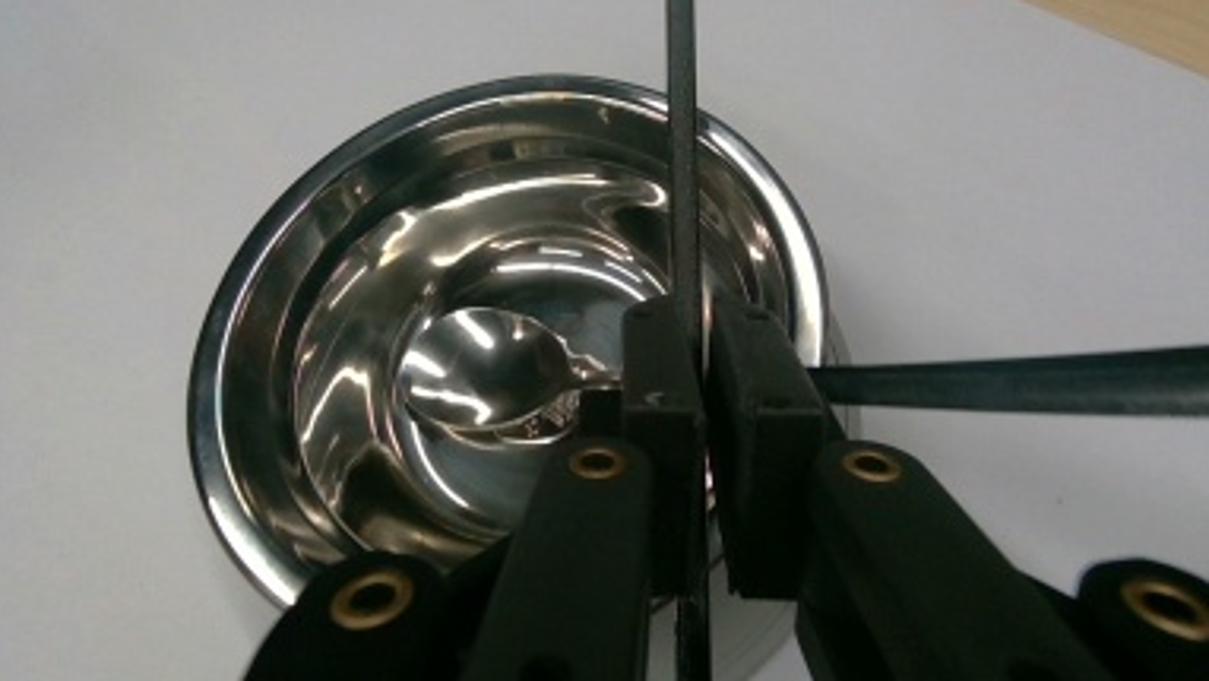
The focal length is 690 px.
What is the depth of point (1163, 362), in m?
0.09
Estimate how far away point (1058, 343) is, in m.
0.18
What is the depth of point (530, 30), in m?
0.27
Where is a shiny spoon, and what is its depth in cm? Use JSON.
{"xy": [495, 381], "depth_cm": 18.4}
